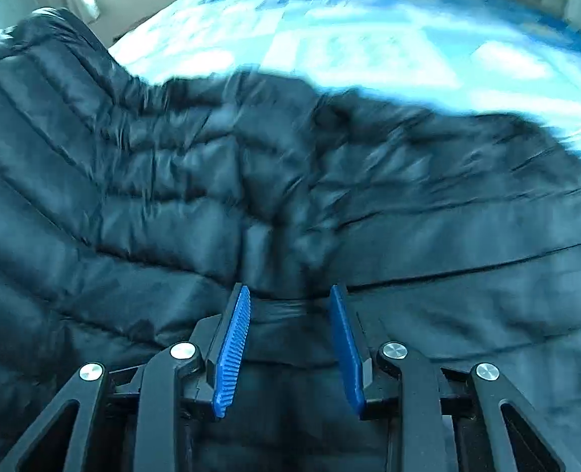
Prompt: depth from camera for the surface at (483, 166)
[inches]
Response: 7.1 in

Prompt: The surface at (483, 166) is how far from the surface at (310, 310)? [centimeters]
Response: 15.0 cm

